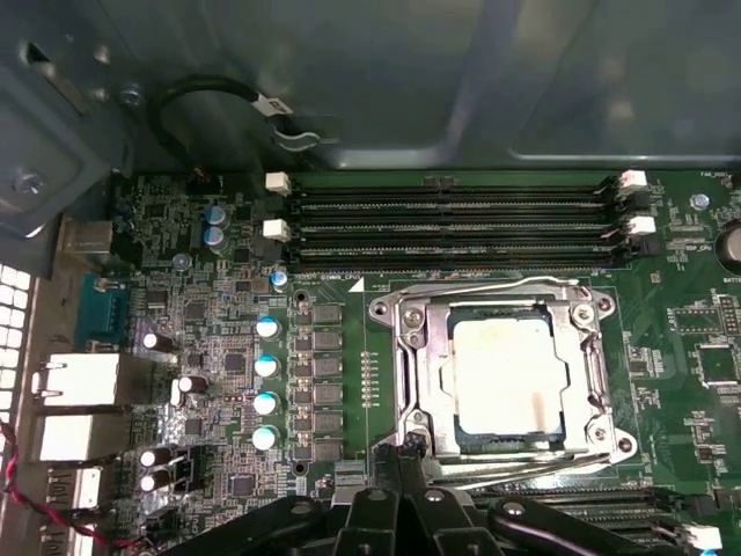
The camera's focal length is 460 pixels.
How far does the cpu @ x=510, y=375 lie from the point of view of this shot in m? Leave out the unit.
0.176
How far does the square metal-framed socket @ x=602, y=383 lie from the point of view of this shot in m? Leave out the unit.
0.179
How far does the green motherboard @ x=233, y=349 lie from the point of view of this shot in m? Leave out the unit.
0.183
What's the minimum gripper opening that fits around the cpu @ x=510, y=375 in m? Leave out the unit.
0.049
